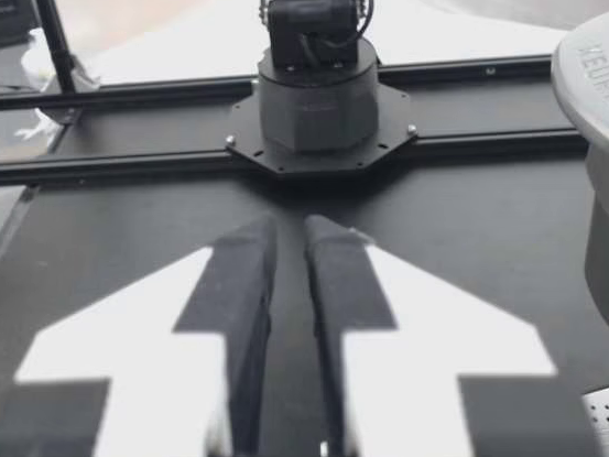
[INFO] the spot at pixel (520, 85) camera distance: 838 millimeters
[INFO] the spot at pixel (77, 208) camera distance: 702 millimeters
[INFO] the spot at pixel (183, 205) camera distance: 694 millimeters
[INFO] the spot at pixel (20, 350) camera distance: 547 millimeters
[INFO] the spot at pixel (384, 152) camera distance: 698 millimeters
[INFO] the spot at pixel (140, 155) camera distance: 752 millimeters
